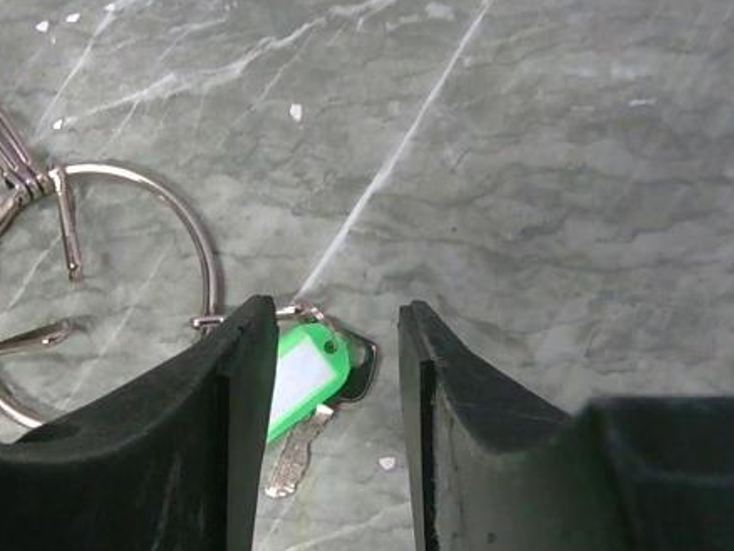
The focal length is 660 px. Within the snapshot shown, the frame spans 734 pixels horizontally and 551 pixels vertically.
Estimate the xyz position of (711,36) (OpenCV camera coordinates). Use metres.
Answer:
(0.102, -0.071, 0.191)

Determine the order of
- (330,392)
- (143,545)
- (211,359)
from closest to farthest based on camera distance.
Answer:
1. (143,545)
2. (211,359)
3. (330,392)

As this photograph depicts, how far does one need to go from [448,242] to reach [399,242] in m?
0.014

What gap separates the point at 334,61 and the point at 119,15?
74 mm

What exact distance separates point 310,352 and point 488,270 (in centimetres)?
5.6

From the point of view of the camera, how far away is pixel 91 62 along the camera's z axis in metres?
0.211

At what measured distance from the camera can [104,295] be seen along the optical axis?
8.02 inches

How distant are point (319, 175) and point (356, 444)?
80 mm

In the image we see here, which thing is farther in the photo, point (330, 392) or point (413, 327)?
point (330, 392)

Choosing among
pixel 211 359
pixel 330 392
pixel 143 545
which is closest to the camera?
pixel 143 545

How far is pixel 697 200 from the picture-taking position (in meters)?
0.188

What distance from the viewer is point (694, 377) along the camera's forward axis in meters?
0.184

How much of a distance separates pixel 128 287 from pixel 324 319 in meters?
0.062

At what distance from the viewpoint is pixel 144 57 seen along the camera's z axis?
209mm

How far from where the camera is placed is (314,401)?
18.7cm

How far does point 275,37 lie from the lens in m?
0.205

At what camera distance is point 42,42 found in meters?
0.213

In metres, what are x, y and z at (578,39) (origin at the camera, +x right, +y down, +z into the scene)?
(0.064, -0.071, 0.195)

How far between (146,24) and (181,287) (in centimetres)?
8.8

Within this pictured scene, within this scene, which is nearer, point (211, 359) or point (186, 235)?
point (211, 359)

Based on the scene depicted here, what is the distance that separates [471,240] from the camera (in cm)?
19.3

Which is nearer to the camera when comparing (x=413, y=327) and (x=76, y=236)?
(x=413, y=327)

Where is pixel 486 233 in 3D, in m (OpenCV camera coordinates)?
(0.035, -0.012, 0.193)
